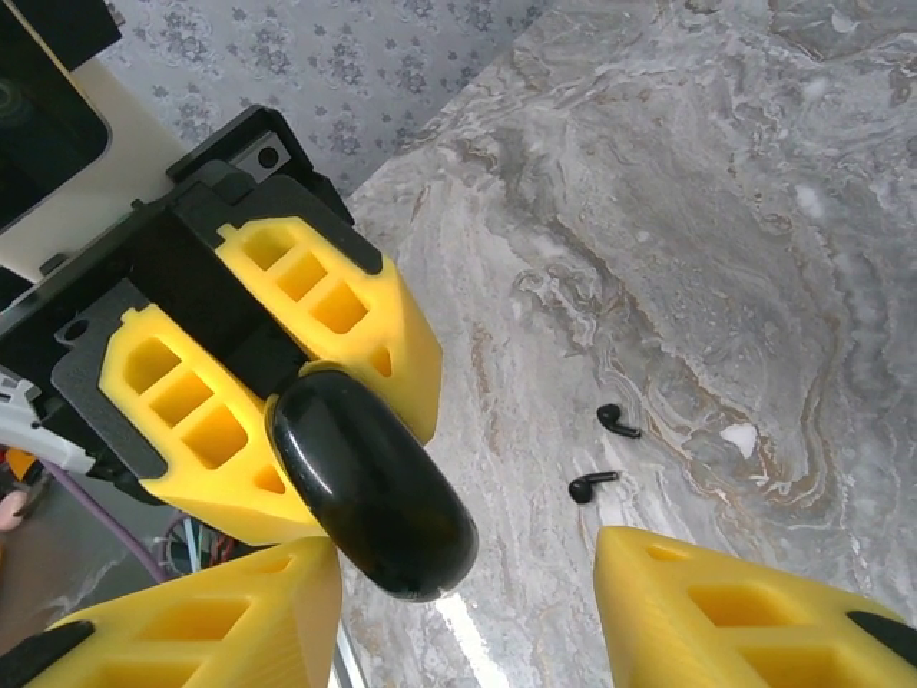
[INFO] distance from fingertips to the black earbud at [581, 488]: 28.3cm
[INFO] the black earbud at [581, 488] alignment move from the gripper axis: right: 7.5cm / down: 16.9cm
